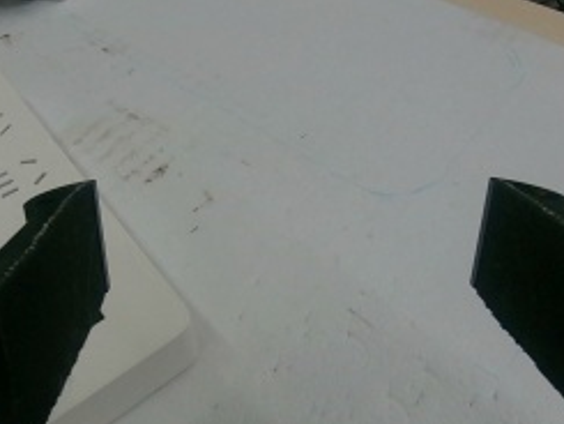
Prompt: Work out how far the power strip @ (1, 213) is from the camera's viewpoint.
Response: 20.8 cm

Prompt: What's the distance to pixel (417, 404) from the camera position?
Response: 19.4 cm

Prompt: I wonder if pixel (551, 123) is further away from the camera than pixel (410, 388).
Response: yes

Prompt: How much greater is the camera distance to pixel (555, 114) than to pixel (100, 376)?
Response: 14.7 cm

